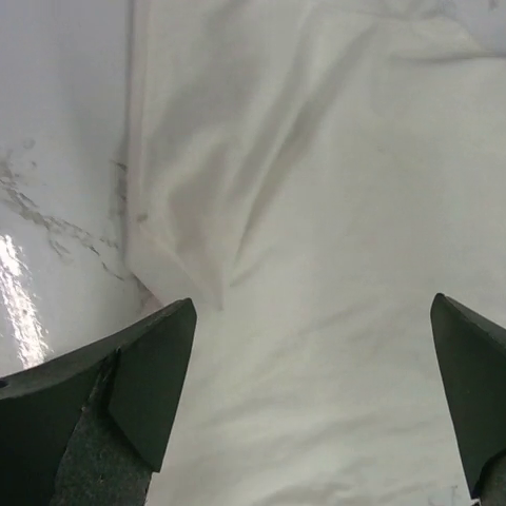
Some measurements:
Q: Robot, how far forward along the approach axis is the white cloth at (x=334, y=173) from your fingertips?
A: 0.180 meters.
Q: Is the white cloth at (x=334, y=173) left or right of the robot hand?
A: Right.
